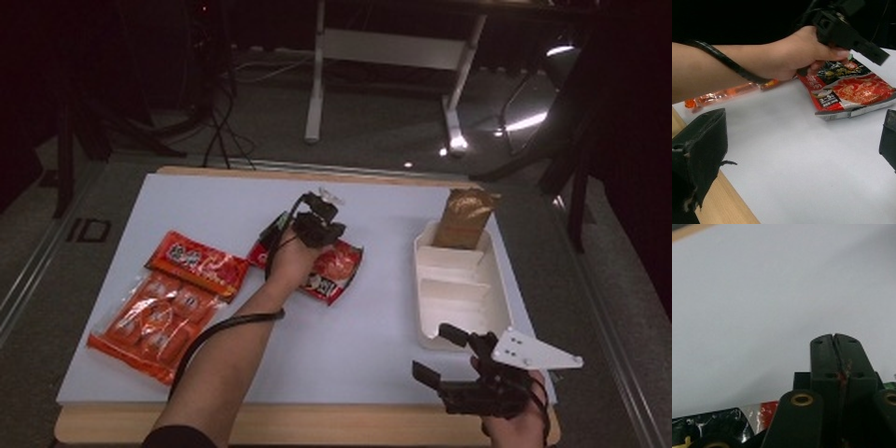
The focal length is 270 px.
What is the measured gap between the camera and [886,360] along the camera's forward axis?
0.177 m

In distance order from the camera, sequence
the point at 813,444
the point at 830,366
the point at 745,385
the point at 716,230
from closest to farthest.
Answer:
1. the point at 813,444
2. the point at 830,366
3. the point at 745,385
4. the point at 716,230

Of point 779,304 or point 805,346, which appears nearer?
point 805,346

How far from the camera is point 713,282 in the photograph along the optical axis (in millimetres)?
217

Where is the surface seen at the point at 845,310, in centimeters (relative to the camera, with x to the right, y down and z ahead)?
(4.7, -2.0, 20.2)

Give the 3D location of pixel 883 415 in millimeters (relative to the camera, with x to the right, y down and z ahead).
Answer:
(25, 20, 63)

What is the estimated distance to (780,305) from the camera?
0.204 m

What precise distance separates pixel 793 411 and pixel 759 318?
0.136 meters

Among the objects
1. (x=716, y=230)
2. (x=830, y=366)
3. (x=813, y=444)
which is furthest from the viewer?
(x=716, y=230)

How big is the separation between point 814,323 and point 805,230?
111 millimetres

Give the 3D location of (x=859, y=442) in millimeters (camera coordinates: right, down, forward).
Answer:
(23, 32, 77)

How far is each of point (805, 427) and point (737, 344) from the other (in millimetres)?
130

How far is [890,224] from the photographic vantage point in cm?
26.6

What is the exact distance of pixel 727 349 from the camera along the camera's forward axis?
0.182m

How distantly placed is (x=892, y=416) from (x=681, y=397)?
135 mm

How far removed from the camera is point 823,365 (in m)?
0.081

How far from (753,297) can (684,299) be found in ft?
0.166

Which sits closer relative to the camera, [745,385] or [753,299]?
[745,385]

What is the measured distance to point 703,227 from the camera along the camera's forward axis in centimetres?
26.2

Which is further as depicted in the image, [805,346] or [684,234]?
[684,234]

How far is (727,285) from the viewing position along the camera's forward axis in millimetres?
215

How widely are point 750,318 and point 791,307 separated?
0.031m

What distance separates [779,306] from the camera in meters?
0.203
